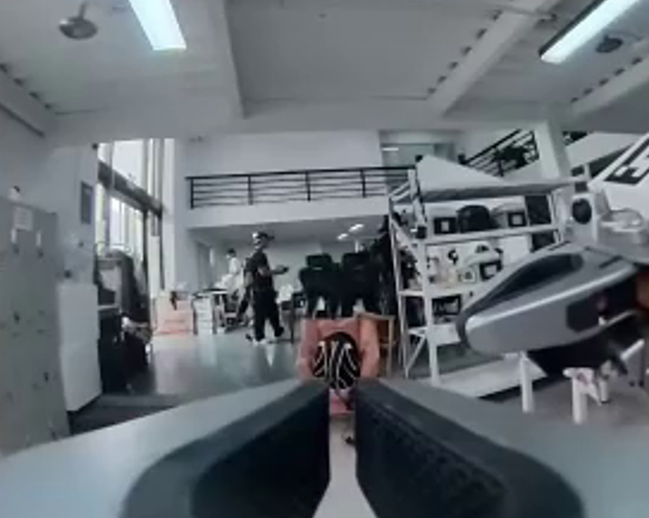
<question>Which of the surface at column 218, row 72 or the surface at column 108, row 235 is the shorter distance from the camera?</question>
<answer>the surface at column 218, row 72</answer>
<question>At what distance from the camera does the surface at column 275, row 168 appear? A rough figure will do. Spell it out.</question>
<answer>four hundred ninety-nine centimetres</answer>
<question>Which is nearer to us in this shot, the surface at column 511, row 108 or the surface at column 323, row 20?</question>
<answer>the surface at column 323, row 20</answer>
